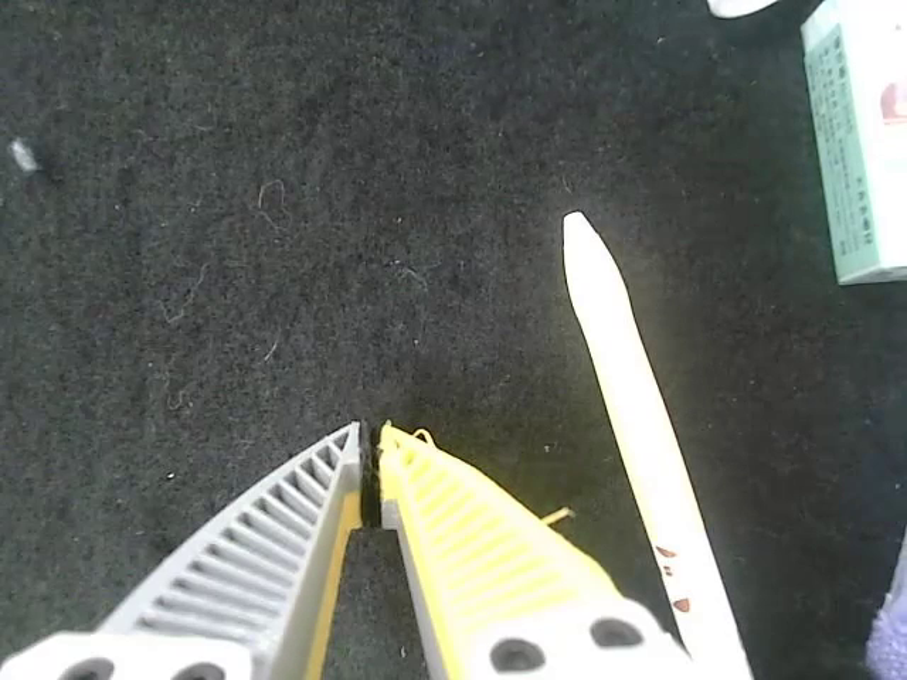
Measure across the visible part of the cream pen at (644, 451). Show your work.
Real span ≈ 1.3 cm
Endpoints: (623, 459), (677, 441)
Apparent span = √((677 - 623)² + (459 - 441)²) = 57 px
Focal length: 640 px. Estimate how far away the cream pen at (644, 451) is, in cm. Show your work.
Depth = focal length × real span / apparent span = 640 × 1.3 / 57 = 14.6 cm
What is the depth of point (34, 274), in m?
0.18
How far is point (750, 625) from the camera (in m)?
0.16
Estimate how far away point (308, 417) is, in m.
0.17
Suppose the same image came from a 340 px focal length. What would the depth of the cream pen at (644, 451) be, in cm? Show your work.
Depth = focal length × real span / apparent span = 340 × 1.3 / 57 = 7.8 cm
